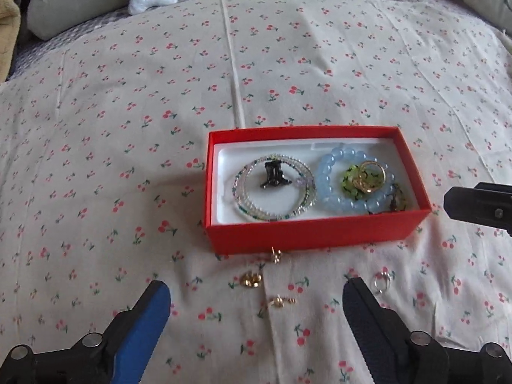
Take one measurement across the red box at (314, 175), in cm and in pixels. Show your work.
Actual size ≈ 10.7 cm
Edges: (311, 126), (319, 247)
Size in the image = √((319 - 311)² + (247 - 126)²) = 121 px
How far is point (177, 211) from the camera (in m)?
0.26
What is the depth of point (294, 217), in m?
0.22
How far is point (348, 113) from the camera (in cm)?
30.7
